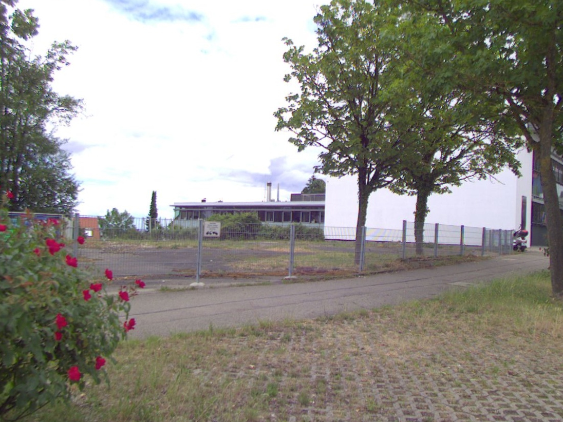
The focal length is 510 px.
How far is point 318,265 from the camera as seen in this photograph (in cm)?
1532

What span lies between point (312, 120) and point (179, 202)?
59761mm

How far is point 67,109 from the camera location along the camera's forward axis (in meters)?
33.0

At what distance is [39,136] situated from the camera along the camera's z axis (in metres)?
29.9

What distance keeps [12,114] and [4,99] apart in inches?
53.1

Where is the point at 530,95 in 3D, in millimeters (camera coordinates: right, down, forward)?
(4946, -2202, 10391)

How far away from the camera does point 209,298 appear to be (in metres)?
8.53

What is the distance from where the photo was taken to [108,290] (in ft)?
30.1

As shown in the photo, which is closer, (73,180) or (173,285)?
(173,285)

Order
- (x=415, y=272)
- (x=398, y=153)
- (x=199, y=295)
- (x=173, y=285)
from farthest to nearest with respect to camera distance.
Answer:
(x=398, y=153)
(x=415, y=272)
(x=173, y=285)
(x=199, y=295)

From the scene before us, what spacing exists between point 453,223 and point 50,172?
24.8 metres

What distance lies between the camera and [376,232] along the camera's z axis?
35.3 meters

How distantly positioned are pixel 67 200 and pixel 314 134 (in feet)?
72.7

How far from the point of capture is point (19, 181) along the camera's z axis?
3036 centimetres

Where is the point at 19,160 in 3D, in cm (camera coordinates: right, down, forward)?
(-1596, -295, 3051)

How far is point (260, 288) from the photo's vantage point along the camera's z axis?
9.67 metres

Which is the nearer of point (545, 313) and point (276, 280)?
point (545, 313)

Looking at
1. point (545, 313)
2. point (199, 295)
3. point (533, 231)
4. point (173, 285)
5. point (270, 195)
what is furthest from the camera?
point (270, 195)

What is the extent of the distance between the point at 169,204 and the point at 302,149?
192ft

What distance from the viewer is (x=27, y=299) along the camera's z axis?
8161mm

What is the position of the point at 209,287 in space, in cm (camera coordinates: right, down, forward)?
(-135, 139, 952)

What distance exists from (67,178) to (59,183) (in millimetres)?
655

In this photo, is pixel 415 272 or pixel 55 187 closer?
pixel 415 272
